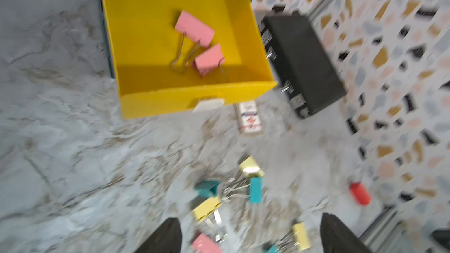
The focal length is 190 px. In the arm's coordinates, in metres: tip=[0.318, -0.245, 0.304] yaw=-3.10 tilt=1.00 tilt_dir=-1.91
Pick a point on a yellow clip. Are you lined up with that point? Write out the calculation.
Yellow clip: at (299, 230)
Where the gripper would land if it went straight down: (163, 215)
Offset right in the image ≈ 0.291 m
Offset up in the image ≈ -0.034 m
Image right, in the arm's axes = (cos(yaw), sin(yaw)) = (cos(-3.10), sin(-3.10)) = (-0.999, -0.042)
Image up, in the arm's axes = (-sin(yaw), cos(yaw)) = (0.042, -0.999)
Move = offset right · image right + offset up · image up = 0.291 · (-0.999, -0.042) + (-0.034) · (0.042, -0.999) = (-0.292, 0.022) m
Goal = tip + move = (0.318, -0.245) + (-0.292, 0.022) = (0.026, -0.223) m
Distance to move = √((-0.292)² + 0.022²) = 0.293 m
Lined up (within 0.02 m)? 0.293 ≥ 0.02, so no
